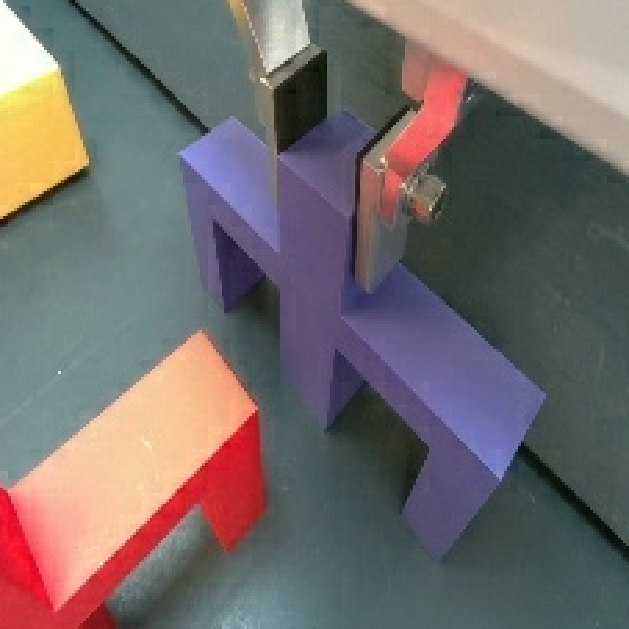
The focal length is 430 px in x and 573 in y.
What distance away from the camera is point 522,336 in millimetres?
196

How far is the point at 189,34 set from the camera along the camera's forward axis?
0.298 m

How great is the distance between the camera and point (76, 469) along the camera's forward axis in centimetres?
11.8

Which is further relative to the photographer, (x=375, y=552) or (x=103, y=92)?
(x=103, y=92)

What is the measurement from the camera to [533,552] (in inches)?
7.11

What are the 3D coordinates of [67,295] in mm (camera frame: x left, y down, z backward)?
(132, -8, -229)

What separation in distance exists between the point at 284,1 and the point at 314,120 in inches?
1.11

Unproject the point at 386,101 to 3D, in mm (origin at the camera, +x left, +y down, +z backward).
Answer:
(-38, -84, -227)

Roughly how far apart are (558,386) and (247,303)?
15.2 cm

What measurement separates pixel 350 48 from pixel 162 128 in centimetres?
14.3

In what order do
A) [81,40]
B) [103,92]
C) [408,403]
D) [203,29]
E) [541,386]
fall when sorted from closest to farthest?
[408,403] → [541,386] → [203,29] → [103,92] → [81,40]

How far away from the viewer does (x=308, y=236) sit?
142mm

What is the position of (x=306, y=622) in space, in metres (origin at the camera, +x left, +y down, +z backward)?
(0.003, 0.088, -0.164)

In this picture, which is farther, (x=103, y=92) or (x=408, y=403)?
(x=103, y=92)

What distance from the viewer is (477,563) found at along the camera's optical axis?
6.99 inches

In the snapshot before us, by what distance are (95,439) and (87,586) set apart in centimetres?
3.0

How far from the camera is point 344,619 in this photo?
165 mm

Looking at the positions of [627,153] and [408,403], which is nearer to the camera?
[627,153]

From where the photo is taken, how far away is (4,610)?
0.088 meters

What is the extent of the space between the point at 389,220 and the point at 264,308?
126 mm

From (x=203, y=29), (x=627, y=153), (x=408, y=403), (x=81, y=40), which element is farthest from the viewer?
(x=81, y=40)

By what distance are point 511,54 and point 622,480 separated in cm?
16.7

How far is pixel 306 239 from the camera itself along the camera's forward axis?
0.473 feet
